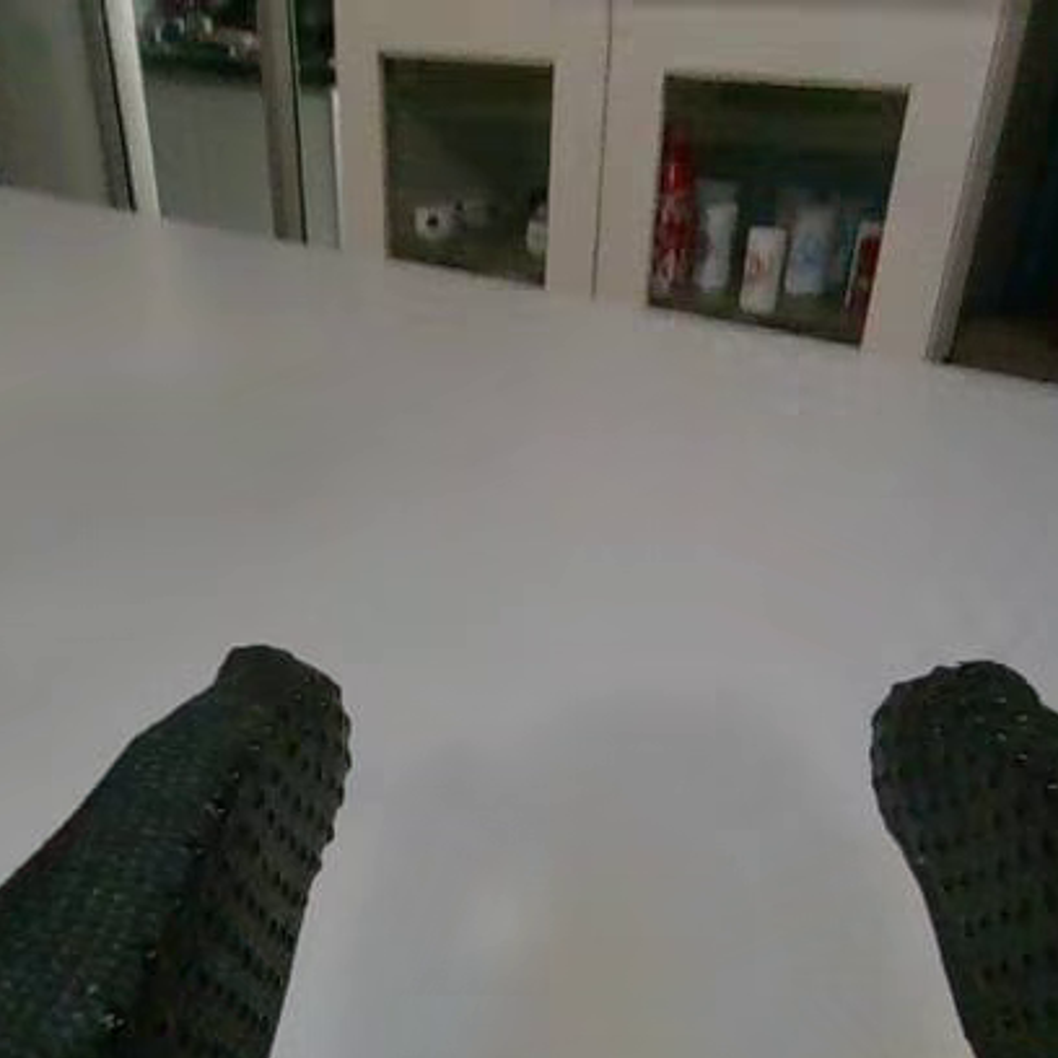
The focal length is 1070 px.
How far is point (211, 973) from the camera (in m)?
0.069
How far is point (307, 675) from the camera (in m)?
0.098
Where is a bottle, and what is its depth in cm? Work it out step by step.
Pixel: (672, 226)
Endpoints: (670, 295), (682, 129)
Size in the image = √((682 - 670)² + (295 - 129)²) = 166 px
True size ≈ 16.1 cm
Depth = focal length × true size / size in the image = 1070 × 16.1 / 166 = 103.8 cm
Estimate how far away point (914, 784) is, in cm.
9.8
